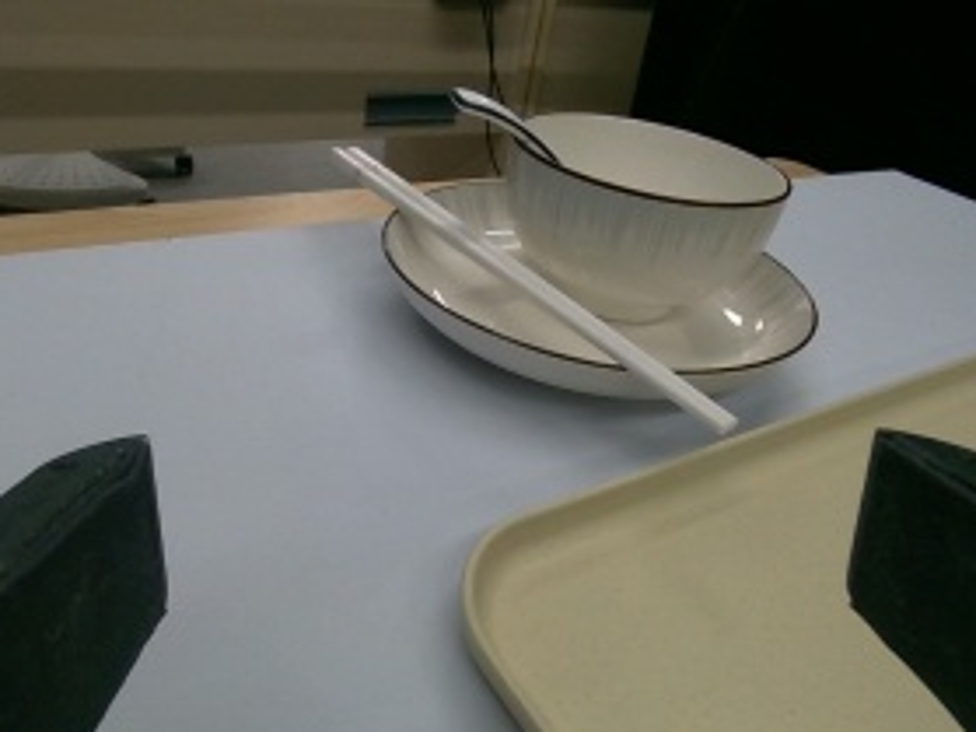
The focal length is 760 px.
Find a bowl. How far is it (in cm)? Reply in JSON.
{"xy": [652, 208], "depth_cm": 26.7}
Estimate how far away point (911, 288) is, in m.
0.425
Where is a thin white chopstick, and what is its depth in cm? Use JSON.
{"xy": [522, 278], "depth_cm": 29.0}
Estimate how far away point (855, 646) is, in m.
0.203
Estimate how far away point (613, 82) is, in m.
1.552
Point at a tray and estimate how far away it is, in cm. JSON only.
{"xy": [718, 705], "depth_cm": 18.2}
